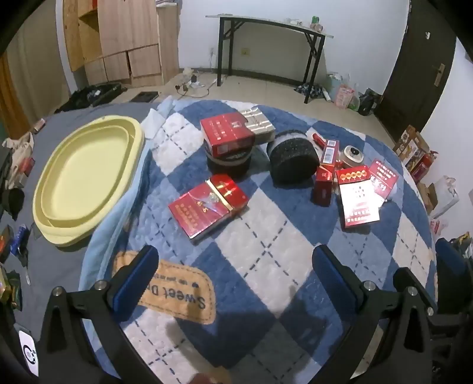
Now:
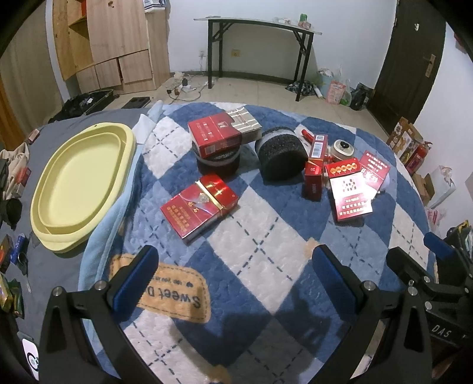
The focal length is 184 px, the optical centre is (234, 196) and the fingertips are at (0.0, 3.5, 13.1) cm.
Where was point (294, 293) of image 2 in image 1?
[299, 297]
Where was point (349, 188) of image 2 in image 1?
[358, 195]
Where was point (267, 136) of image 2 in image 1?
[280, 139]
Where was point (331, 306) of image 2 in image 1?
[333, 308]
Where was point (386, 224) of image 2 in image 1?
[391, 232]
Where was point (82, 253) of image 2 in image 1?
[85, 248]
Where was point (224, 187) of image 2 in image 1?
[234, 188]
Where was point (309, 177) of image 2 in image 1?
[320, 182]
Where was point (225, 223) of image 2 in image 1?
[233, 224]
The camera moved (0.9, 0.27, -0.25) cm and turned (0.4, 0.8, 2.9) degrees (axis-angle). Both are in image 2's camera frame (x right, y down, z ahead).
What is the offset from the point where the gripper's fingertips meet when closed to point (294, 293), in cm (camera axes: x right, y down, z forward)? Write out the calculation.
Match in image 1: (299, 297)
Lens distortion: too large to triangulate
Estimated depth ~ 17.4 cm
Right of the camera ~ 6.6 cm
Down from the camera ~ 10.6 cm
From the fingertips = (right, down, depth) - fingertips = (6.6, 10.6, 17.4) - (0.0, 3.5, 13.1) = (6.6, 7.1, 4.3) cm
Between the fingers? no
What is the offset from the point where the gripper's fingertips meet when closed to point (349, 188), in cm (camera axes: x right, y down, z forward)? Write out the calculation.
Match in image 1: (358, 195)
Lens distortion: too large to triangulate
Estimated depth ~ 20.7 cm
Right of the camera ~ 15.2 cm
Down from the camera ~ -1.1 cm
From the fingertips = (right, down, depth) - fingertips = (15.2, -1.1, 20.7) - (0.0, 3.5, 13.1) = (15.2, -4.6, 7.6) cm
Between the fingers? no
